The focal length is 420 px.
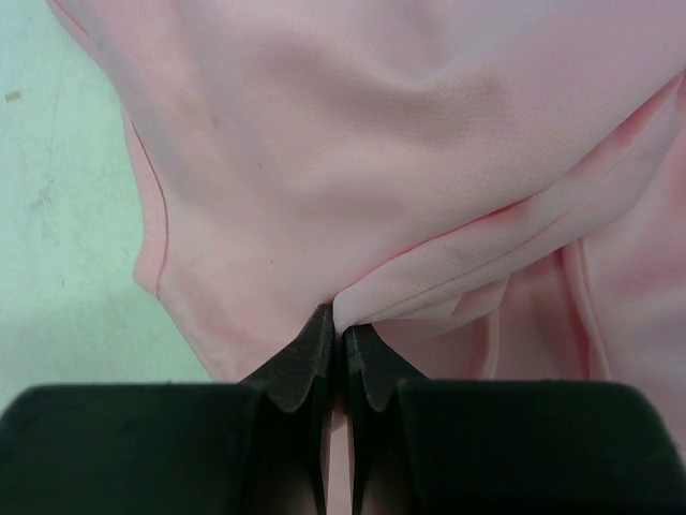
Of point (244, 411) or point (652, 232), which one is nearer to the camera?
point (244, 411)

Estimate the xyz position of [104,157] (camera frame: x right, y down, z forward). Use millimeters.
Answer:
(-117, -49, 206)

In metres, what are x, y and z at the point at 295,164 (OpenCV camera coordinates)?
(-0.017, -0.033, 0.154)

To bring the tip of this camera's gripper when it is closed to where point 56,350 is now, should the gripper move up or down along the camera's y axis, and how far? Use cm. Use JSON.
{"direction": "down", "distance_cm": 3.0}

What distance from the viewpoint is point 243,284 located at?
0.180 m

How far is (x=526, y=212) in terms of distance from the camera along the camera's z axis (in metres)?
0.116

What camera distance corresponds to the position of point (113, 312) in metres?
0.206

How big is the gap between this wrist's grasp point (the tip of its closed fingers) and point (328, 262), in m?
0.017

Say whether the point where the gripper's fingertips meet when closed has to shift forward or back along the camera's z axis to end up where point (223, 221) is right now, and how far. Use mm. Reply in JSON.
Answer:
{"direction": "forward", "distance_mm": 33}

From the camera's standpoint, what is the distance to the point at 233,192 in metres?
0.177

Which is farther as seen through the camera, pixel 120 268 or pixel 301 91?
pixel 120 268

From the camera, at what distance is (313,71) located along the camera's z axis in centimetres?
14.4

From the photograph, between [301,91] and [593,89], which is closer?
[593,89]

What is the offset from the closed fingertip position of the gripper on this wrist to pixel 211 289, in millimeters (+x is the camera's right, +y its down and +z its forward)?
(-53, -4, 35)

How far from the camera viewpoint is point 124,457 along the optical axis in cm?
3.0

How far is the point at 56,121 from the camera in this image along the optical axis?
0.213 metres

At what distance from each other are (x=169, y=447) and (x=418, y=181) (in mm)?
106

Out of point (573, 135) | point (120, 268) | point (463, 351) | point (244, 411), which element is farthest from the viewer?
point (120, 268)

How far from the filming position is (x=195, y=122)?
179 mm

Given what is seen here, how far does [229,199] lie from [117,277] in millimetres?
76

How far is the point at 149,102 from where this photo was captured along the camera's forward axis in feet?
0.602

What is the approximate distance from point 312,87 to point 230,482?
136mm

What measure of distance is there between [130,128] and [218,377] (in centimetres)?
12.2

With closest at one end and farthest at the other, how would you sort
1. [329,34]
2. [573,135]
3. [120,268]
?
[573,135] → [329,34] → [120,268]

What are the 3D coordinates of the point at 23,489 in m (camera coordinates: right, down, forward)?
(-0.022, 0.016, 0.029)

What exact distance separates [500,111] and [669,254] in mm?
87
